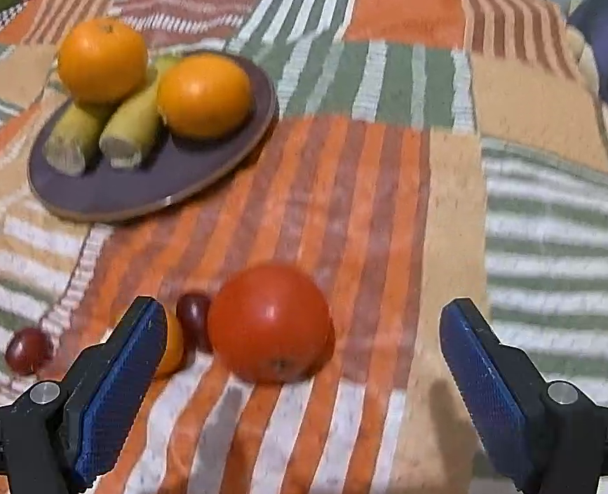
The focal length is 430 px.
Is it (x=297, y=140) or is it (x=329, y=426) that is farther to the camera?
(x=297, y=140)

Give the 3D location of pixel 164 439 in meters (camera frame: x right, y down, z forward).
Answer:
(-0.057, 0.081, 0.161)

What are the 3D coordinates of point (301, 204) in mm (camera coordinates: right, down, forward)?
(-1, -24, 242)

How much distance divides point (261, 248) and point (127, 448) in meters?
0.122

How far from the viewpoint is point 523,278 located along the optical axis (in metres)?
0.208

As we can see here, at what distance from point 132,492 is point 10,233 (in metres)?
0.191

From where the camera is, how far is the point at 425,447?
0.165m

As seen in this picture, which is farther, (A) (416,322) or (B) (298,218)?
(B) (298,218)

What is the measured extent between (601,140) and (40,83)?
54.1 cm

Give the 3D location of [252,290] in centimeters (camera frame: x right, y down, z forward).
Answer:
(-2.0, 1.7, 16.6)

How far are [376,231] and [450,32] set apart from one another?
0.244 metres

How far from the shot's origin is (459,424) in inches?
6.59

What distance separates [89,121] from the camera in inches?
10.72

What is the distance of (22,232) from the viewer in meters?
0.242

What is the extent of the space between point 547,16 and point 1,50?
2.189 ft

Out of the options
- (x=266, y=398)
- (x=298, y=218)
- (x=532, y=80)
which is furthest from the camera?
(x=532, y=80)

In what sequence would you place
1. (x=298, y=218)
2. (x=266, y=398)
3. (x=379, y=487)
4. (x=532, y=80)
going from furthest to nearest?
(x=532, y=80)
(x=298, y=218)
(x=266, y=398)
(x=379, y=487)

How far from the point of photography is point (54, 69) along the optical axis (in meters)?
0.360

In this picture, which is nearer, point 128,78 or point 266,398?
point 266,398

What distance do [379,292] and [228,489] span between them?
4.41 inches

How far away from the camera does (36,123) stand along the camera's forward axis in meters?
0.313

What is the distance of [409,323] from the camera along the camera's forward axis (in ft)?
0.623

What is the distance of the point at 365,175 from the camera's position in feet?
0.807
